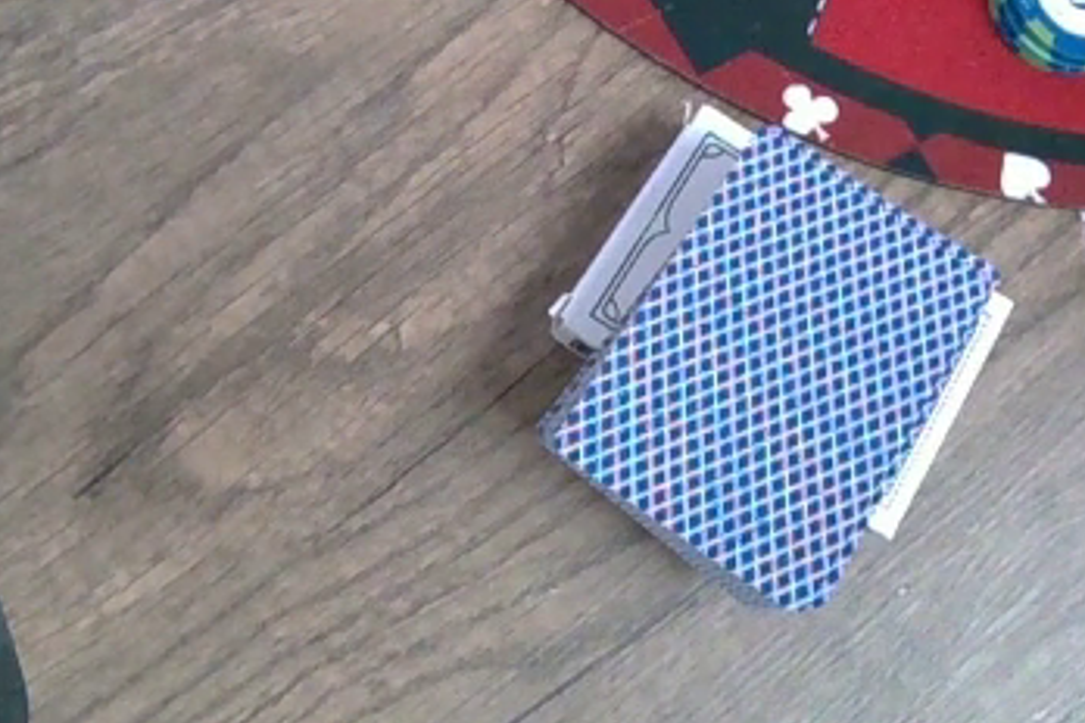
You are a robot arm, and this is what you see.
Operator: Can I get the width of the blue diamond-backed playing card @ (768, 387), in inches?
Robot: about 2.5 inches
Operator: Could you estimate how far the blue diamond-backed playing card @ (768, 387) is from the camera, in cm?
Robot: about 25.6 centimeters
